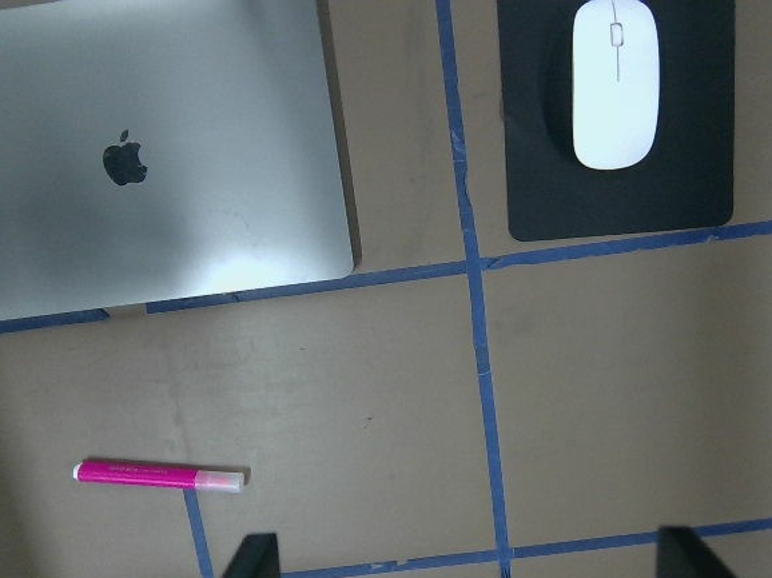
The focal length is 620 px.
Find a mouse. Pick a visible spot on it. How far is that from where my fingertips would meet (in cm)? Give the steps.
Where the fingertips would meet: pixel (465, 548), depth: about 16.0 cm
Mouse: pixel (616, 34), depth: about 41.5 cm
Forward = object depth - fingertip depth = 41.5 - 16.0 = 25.5 cm
Right of the fingertips: about 11.9 cm
Down from the fingertips: about -25.0 cm
Distance = sqrt(forward^2 + right^2 + down^2) = sqrt(25.5^2 + 11.9^2 + (-25.0)^2) = 37.6 cm
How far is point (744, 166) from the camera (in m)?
0.450
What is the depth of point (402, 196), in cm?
45.5
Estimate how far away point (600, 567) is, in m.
0.513
